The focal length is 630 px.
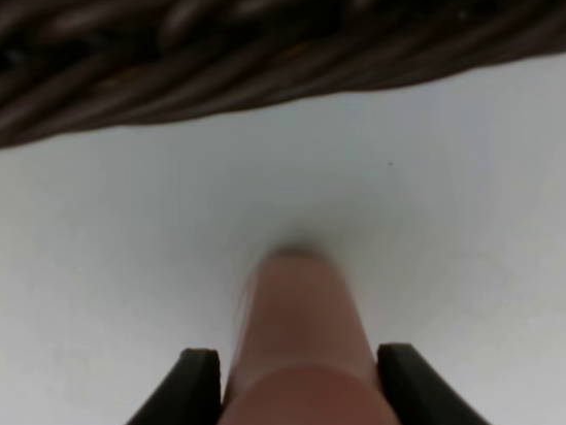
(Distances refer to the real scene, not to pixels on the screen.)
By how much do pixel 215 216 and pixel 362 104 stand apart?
0.159 ft

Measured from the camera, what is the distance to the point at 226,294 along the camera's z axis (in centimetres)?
16.7

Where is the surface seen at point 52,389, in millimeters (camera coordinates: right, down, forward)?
(-62, 47, 170)

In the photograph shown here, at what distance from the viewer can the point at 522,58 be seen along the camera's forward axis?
0.16 metres

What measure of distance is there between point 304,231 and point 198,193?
0.03m

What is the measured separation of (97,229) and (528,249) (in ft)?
0.37

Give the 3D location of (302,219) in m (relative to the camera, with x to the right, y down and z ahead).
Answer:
(0.005, 0.002, 0.166)

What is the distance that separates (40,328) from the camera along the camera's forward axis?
168 mm

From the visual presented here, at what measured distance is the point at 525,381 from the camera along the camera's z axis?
0.17 metres

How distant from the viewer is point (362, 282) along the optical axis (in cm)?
16.8

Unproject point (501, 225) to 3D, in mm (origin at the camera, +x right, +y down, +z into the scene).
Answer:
(58, 3, 167)

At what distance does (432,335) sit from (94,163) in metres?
0.10

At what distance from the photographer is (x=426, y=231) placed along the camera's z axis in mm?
167

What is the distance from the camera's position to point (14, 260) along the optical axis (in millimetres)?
167

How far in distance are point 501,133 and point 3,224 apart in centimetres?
13.3

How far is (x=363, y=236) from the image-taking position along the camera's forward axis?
0.17 metres

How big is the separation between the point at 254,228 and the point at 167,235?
23 mm

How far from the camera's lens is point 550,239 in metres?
0.17
